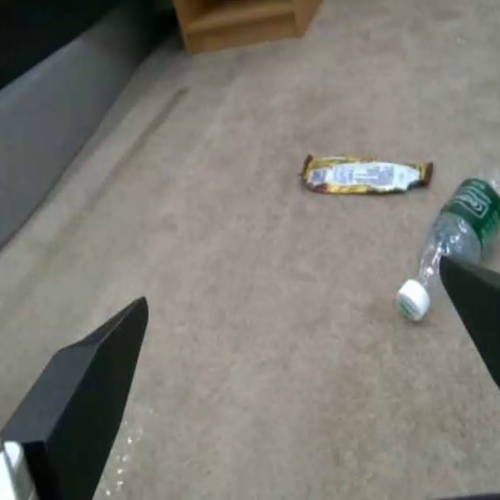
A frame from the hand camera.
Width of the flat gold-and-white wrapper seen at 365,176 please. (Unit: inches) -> approximately 2.1 in
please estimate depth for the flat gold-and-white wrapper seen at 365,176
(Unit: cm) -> approximately 56.1 cm
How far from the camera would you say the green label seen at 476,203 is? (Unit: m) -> approximately 0.402 m
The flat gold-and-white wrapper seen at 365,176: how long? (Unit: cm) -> approximately 19.8 cm
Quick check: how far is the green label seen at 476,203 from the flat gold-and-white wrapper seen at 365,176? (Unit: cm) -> approximately 18.2 cm
